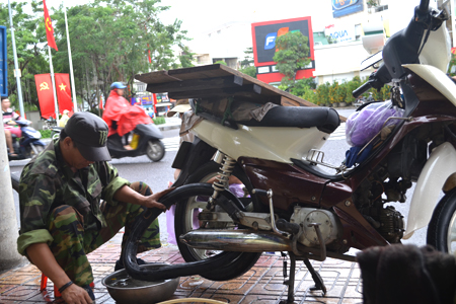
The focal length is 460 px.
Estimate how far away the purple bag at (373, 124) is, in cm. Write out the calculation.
Edge pixels: (348, 143), (397, 107)
Physical span ≈ 35.7 cm
Apparent span = √((397 - 348)² + (143 - 107)²) = 61 px
Distance = focal length × physical span / apparent span = 460 × 35.7 / 61 = 269.2 cm
